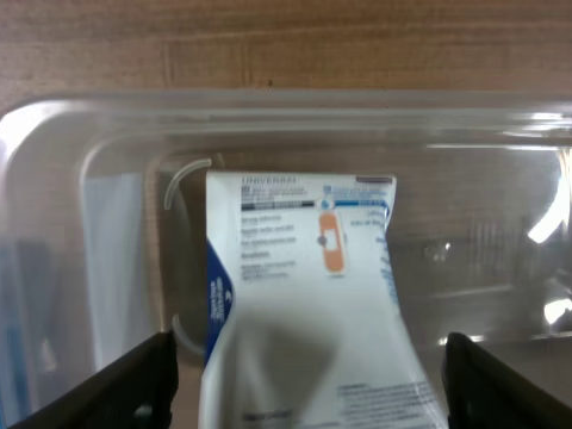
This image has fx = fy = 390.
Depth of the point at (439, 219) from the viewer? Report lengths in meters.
0.202
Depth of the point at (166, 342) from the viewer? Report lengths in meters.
0.091
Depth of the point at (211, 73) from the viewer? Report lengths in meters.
0.185
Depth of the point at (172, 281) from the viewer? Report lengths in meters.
0.197
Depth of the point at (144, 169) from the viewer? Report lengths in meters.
0.189
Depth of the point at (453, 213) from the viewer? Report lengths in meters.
0.202
